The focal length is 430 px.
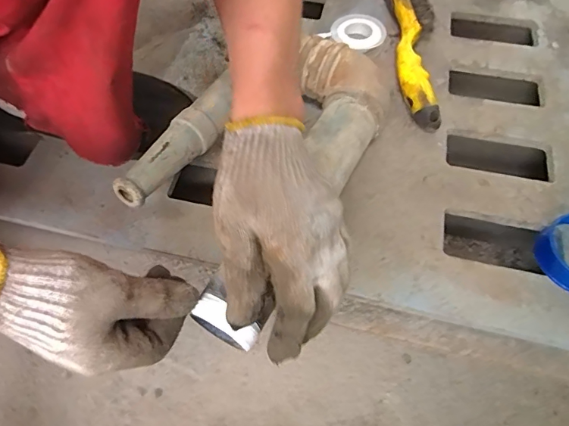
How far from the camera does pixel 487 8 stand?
62.1 cm

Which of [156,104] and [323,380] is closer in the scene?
[156,104]

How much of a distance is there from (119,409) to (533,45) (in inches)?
33.79

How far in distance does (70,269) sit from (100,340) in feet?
0.172

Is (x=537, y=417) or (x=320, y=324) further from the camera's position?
(x=537, y=417)

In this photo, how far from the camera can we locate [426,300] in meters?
0.404

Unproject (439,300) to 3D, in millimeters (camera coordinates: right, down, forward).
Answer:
(138, 78, 405)

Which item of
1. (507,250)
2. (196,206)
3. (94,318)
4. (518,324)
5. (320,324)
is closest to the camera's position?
(94,318)

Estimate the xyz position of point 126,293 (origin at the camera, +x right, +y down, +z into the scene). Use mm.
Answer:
(-112, 57, 299)

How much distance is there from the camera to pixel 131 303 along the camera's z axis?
0.304 metres

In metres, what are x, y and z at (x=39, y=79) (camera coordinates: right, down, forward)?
(-0.199, -0.109, 0.333)

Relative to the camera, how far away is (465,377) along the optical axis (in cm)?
75.9

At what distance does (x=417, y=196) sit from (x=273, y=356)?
0.776ft

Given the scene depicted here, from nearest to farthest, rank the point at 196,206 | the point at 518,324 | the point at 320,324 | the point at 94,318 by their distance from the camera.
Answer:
the point at 94,318
the point at 320,324
the point at 518,324
the point at 196,206

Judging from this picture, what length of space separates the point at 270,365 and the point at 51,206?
486 millimetres

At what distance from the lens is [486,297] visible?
15.98 inches

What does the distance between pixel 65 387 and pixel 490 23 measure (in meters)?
0.933

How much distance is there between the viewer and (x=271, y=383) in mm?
759

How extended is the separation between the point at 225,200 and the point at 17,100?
24.9 centimetres

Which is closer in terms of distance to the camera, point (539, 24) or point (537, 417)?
point (539, 24)

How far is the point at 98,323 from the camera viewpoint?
286 millimetres

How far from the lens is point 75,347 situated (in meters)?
0.280

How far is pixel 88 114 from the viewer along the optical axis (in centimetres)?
34.3
